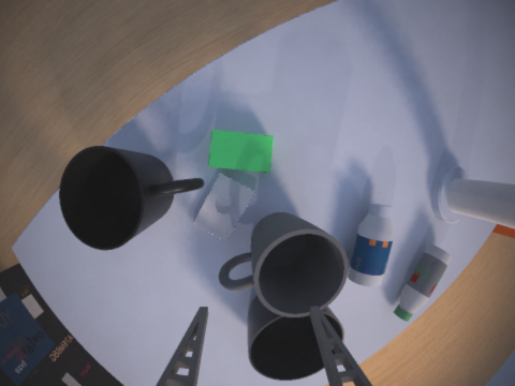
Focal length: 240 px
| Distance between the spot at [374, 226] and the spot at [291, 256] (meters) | 0.105 meters |
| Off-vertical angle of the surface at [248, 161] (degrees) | 90° |
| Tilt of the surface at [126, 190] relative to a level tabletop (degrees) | 0° |
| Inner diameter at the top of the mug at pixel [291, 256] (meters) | 0.071 meters |
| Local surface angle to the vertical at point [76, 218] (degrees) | 0° |
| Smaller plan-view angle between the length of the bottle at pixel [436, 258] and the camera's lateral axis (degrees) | 60° |
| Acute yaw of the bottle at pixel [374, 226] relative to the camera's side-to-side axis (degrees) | 82° |
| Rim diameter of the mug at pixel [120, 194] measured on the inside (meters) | 0.080 meters |
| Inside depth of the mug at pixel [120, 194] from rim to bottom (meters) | 0.099 meters |
